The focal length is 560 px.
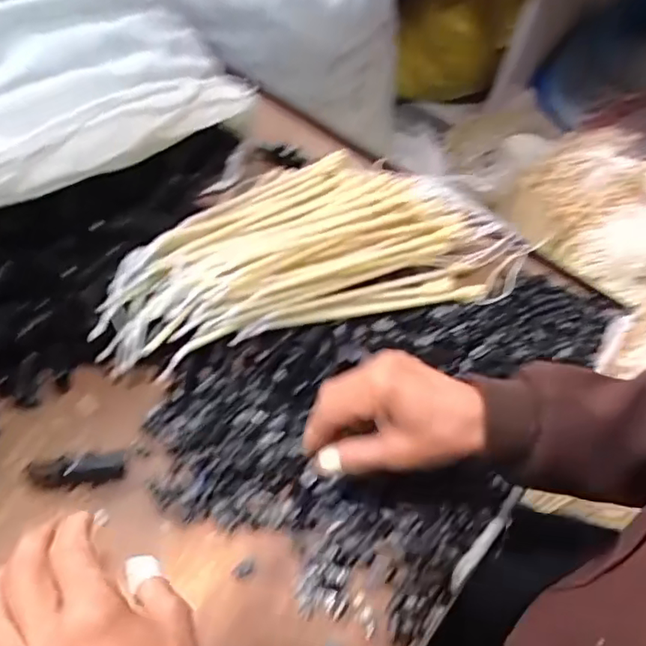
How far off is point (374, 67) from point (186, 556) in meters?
0.855

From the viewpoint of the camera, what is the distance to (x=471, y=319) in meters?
0.489

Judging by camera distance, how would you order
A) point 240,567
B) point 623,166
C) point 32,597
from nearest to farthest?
point 32,597
point 240,567
point 623,166

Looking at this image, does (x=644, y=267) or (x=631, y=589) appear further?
(x=644, y=267)

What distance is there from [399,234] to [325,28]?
0.673 m

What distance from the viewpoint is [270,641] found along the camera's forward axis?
363 mm

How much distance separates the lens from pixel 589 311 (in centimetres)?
52.4

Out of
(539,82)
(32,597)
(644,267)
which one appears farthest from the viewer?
(539,82)

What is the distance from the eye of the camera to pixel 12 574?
26.9 cm

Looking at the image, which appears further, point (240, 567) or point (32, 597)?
point (240, 567)

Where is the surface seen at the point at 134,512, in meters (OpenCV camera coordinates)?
(-0.134, 0.134, 0.397)

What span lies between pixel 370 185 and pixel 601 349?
258 mm

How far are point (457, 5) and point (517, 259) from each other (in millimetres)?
1047

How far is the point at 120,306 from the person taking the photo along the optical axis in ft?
1.397

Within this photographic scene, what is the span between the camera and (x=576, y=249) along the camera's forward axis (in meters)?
1.051

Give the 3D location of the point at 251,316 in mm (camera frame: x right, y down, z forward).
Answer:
(-58, -5, 451)

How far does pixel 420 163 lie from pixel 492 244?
63.9 cm

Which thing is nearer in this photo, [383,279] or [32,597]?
[32,597]

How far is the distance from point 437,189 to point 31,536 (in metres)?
0.449

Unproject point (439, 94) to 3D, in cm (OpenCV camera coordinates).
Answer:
(36.0, -70.8, 173.1)

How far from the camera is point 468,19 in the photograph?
4.509ft

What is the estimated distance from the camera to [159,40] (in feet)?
1.675

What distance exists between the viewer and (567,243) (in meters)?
1.076
